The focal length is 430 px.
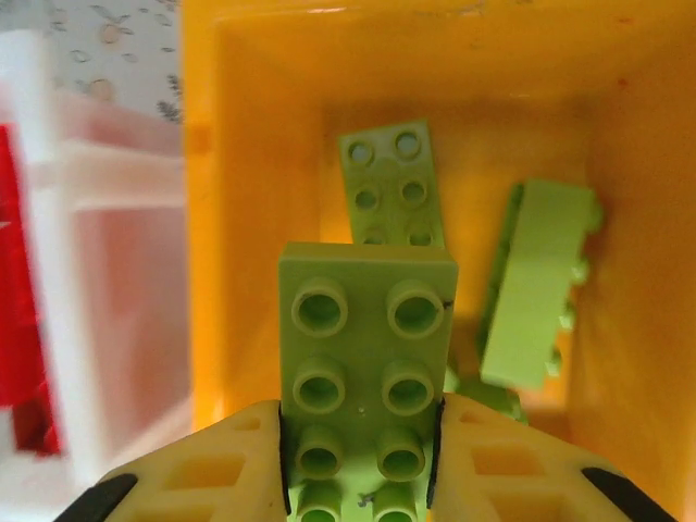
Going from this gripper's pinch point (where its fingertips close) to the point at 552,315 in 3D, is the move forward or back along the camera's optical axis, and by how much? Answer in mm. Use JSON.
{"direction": "forward", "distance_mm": 35}

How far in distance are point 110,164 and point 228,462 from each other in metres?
0.094

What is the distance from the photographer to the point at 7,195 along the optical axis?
165 millimetres

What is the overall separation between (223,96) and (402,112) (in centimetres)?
7.9

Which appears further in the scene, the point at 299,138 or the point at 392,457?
the point at 299,138

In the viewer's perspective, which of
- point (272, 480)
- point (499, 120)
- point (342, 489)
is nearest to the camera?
point (272, 480)

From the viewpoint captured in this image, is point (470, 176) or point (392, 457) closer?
point (392, 457)

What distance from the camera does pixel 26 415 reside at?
7.21 inches

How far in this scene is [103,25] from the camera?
0.182m

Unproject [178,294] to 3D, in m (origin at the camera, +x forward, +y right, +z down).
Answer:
(0.164, -0.067, 0.013)

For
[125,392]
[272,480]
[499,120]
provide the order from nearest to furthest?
[272,480]
[125,392]
[499,120]

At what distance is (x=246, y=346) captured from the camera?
0.109m

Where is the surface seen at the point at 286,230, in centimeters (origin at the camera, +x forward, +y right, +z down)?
(13.2, -2.0, -1.0)

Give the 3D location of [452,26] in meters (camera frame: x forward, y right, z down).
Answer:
(0.090, 0.022, -0.050)

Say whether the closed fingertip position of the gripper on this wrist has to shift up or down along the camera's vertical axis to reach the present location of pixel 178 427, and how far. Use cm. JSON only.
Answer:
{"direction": "down", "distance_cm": 2.3}

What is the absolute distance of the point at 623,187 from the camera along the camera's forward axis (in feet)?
0.395

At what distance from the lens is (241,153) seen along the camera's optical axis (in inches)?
4.05

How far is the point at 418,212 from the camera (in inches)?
5.65

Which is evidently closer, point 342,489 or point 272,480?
point 272,480

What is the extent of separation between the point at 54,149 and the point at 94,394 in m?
0.065

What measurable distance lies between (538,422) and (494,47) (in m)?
0.135

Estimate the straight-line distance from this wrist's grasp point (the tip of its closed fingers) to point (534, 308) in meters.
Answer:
0.068

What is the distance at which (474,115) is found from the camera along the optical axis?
153 millimetres

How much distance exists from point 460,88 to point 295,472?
120mm

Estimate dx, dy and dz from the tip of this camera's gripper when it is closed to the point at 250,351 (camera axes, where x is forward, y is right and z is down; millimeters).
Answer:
(18, -28, -12)

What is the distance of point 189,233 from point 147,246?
5.3cm

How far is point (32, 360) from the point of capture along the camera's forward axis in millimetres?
172
